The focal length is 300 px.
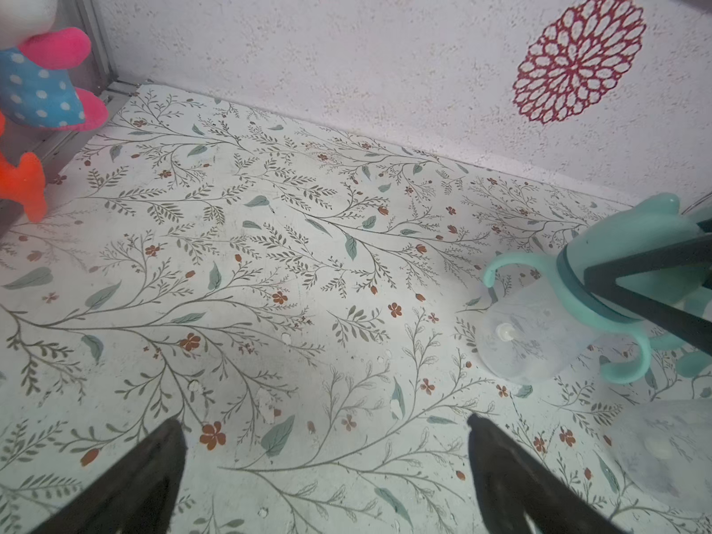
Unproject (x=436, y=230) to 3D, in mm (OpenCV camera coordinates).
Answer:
(110, -48, 427)

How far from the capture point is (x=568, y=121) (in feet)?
1.79

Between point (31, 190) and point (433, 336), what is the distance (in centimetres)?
40.8

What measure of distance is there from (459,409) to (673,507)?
0.661 feet

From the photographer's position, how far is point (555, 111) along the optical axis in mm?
532

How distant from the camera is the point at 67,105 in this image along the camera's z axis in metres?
0.29

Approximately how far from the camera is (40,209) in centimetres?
26.6

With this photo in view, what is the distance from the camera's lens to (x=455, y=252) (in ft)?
1.35

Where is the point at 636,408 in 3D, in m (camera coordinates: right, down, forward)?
(0.300, 0.142, 0.347)

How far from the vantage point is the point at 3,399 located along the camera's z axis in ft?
0.64

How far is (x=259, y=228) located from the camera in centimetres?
34.4

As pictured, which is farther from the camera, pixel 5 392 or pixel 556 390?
pixel 556 390

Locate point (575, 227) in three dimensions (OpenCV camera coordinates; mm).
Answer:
(361, -62, 525)

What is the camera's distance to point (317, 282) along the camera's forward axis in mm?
324

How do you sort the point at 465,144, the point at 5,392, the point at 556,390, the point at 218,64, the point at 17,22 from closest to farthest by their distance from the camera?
1. the point at 5,392
2. the point at 17,22
3. the point at 556,390
4. the point at 218,64
5. the point at 465,144

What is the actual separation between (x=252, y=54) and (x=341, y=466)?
52.9 cm

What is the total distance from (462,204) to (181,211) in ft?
1.30

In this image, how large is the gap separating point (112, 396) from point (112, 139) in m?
0.32

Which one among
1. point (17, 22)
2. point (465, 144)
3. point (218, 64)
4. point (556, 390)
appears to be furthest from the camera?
point (465, 144)

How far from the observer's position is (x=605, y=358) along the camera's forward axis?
37.6 cm

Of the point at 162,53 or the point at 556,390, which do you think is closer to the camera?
the point at 556,390

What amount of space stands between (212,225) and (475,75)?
454mm

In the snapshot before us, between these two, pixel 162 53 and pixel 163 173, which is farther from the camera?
pixel 162 53
